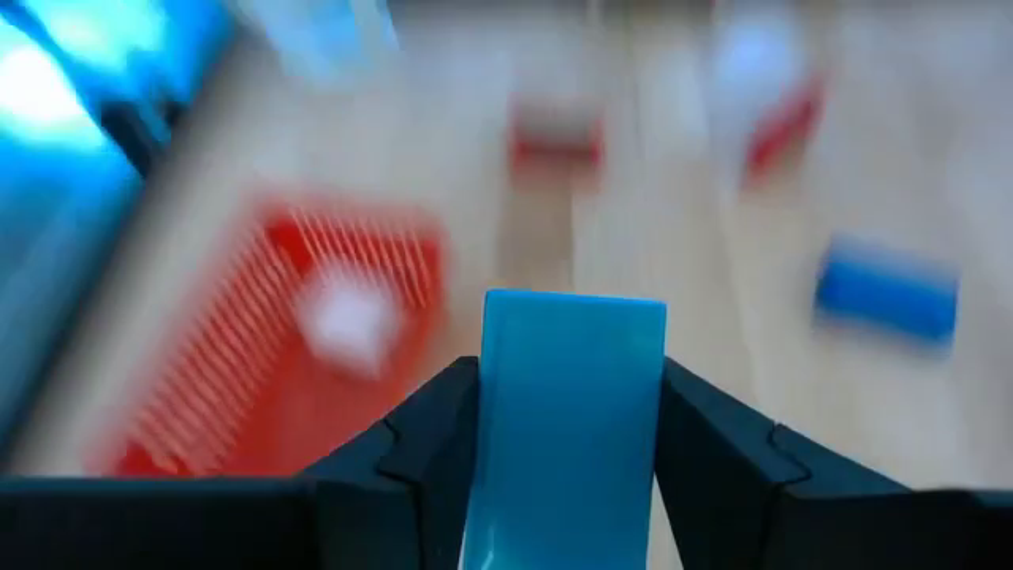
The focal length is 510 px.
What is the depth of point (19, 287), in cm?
33.2
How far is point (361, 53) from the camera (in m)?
0.422
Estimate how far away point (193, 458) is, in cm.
24.9
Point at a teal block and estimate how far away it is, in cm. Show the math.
Pixel: (572, 402)
Edges: (480, 428), (654, 443)
Size in pixels = sqrt((654 - 480)^2 + (443 - 428)^2) = 175 px
Real size ≈ 3.2 cm
Distance from the camera = focal length * real size / size in pixels = 510 * 3.2 / 175 = 9.3 cm
